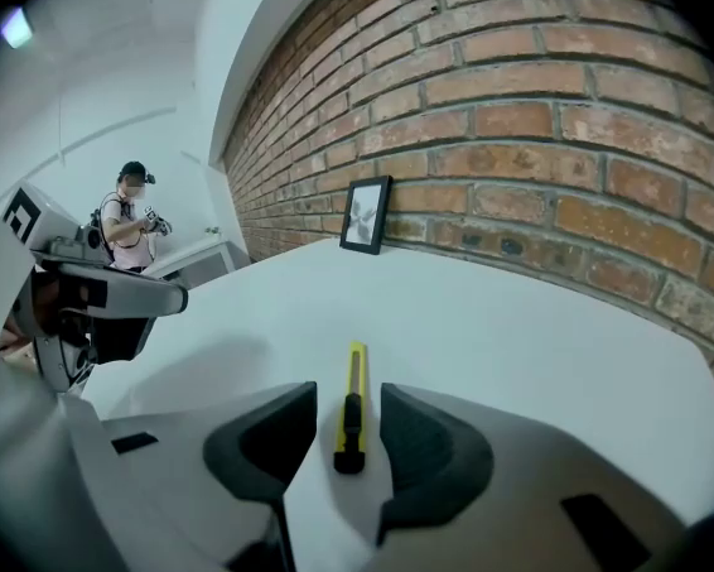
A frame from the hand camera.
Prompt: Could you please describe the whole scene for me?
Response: A gripper with dark jaws is held over a white table, with a yellow and black utility knife lying between the jaws. A black picture frame stands near a brick wall at the back of the table. On the left, a person wearing head-mounted gear and a backpack stands near another white table.

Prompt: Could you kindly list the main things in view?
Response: A utility knife, a picture frame, white tables, a brick wall, a person and gripper devices are in view.

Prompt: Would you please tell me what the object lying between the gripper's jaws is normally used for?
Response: It is normally used for cutting things such as paper, cardboard or tape.

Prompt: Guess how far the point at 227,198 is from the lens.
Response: roughly 1.520 meters

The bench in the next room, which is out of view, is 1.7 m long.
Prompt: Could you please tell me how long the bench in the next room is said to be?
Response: 1.7 m long.

